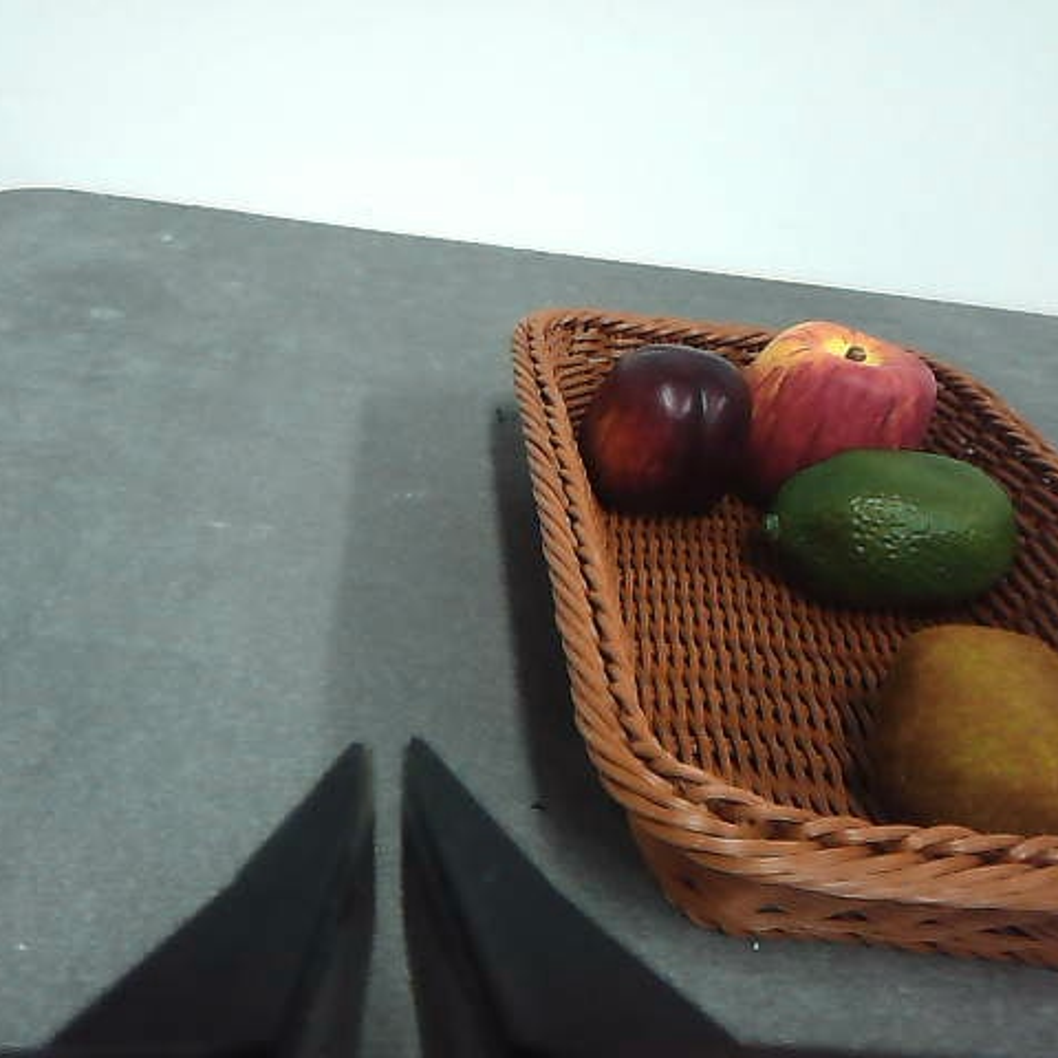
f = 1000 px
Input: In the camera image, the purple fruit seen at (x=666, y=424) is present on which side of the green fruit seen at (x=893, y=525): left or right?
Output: left
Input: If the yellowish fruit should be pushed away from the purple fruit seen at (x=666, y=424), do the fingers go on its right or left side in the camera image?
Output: left
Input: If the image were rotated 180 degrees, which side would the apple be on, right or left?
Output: left
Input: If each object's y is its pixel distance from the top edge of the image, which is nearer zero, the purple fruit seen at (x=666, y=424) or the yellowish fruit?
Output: the purple fruit
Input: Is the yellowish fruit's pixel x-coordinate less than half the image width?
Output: no
